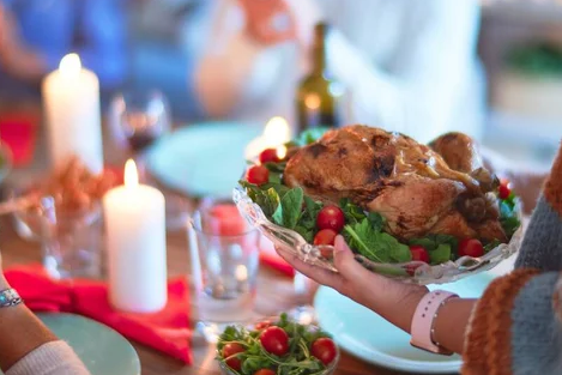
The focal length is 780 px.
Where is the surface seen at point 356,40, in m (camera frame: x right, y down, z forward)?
(0.22, -0.44, 2.30)

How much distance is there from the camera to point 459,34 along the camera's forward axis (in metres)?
2.24

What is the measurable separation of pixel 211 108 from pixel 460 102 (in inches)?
32.3

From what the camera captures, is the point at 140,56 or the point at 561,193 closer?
the point at 561,193

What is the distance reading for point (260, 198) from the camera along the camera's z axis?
0.95 m

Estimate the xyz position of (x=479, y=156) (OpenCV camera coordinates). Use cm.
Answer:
(27, -4, 104)

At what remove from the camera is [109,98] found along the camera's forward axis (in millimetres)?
3046

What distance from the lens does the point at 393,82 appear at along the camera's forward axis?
7.12 feet

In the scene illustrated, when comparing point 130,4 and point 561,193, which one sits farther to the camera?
point 130,4

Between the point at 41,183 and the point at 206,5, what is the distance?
7.83 feet

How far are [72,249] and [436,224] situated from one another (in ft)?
2.13

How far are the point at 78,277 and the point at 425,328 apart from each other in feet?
2.07

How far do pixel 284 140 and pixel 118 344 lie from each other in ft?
1.67

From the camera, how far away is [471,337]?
757 mm

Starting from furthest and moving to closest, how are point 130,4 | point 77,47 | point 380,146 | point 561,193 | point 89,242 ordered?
1. point 130,4
2. point 77,47
3. point 89,242
4. point 380,146
5. point 561,193

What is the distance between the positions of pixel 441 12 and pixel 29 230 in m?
1.35

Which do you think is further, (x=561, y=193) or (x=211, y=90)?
(x=211, y=90)

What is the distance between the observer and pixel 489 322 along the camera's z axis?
753 millimetres

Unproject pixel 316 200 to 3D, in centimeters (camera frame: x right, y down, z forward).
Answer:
(4, 2, 96)

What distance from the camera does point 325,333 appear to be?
96 centimetres

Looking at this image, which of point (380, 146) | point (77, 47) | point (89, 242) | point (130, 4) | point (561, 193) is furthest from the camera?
point (130, 4)

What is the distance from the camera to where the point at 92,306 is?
3.70 ft

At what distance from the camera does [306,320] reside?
1.13 meters
